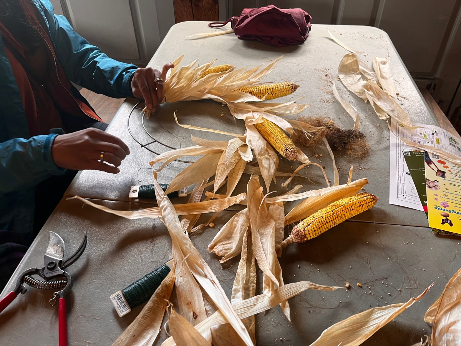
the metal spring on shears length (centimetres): 6.3
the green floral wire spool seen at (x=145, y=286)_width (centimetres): 3.0
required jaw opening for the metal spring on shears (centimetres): 1.2
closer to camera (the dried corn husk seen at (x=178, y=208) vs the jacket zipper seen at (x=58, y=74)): dried corn husk
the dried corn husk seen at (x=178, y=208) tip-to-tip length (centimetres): 31.5
